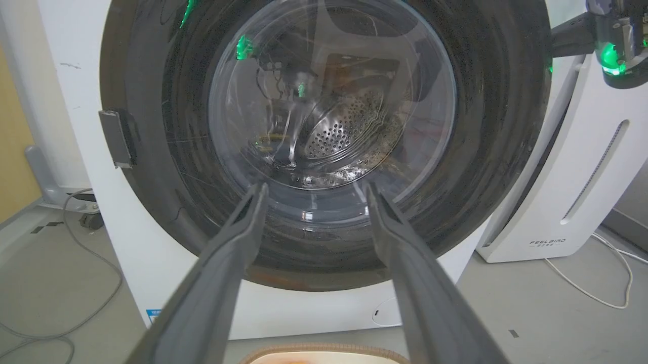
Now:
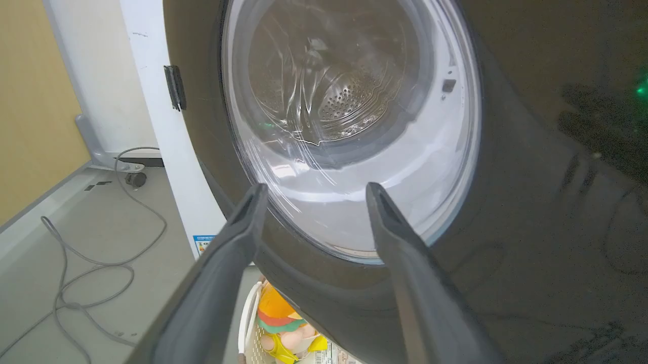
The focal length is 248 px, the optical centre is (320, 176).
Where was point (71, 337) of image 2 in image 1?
out of view
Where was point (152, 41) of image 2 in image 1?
[86, 75]
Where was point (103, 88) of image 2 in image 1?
[60, 117]
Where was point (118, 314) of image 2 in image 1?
out of view
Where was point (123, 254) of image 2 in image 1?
[64, 321]
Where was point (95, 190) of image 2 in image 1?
[43, 233]
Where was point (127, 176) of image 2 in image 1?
[82, 217]
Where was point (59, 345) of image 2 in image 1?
out of view
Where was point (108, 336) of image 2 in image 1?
out of view
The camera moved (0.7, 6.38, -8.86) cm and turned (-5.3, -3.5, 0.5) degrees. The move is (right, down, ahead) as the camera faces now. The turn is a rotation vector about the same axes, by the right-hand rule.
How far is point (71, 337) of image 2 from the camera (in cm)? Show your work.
Match in image 1: out of view, so can't triangulate
Depth ~ 48.6 cm
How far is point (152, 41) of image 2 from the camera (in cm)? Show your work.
Match in image 1: (86, 75)
Lens distortion: too large to triangulate
Depth ~ 34.0 cm
